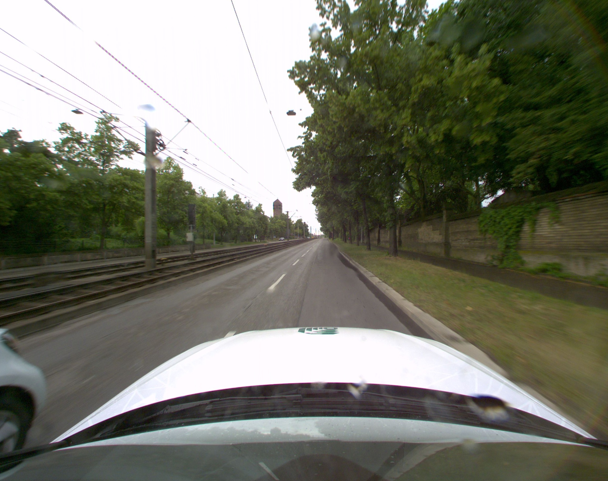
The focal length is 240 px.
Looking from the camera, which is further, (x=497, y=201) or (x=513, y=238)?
(x=497, y=201)

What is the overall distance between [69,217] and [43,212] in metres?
1.73

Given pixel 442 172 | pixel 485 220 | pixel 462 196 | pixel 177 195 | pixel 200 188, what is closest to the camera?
pixel 485 220

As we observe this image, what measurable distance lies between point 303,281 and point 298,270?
259 centimetres

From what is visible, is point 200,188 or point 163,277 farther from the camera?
point 200,188

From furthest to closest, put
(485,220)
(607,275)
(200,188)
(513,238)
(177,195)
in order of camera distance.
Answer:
(200,188) > (177,195) > (485,220) > (513,238) > (607,275)

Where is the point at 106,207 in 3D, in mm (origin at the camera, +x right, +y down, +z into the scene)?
(-20214, -3372, 25805)

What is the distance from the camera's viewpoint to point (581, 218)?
6385 millimetres

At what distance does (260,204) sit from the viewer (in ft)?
247

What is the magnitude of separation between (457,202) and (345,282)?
40.9 meters

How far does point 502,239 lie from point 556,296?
5.19 meters

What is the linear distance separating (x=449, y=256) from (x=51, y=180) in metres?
25.8

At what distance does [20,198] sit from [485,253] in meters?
29.4

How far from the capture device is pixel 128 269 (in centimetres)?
1193

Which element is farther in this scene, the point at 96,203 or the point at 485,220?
the point at 96,203

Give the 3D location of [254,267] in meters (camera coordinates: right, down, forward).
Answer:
(-2.37, 1.30, 11.84)

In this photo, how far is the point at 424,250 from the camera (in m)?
17.1

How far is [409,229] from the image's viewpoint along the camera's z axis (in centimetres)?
2029

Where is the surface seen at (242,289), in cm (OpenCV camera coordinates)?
(-179, 140, 720)

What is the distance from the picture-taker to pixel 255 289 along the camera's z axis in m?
7.24

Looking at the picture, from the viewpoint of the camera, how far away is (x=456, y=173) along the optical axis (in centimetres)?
1306

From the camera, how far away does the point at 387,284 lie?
677cm

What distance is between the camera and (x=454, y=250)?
13106 millimetres
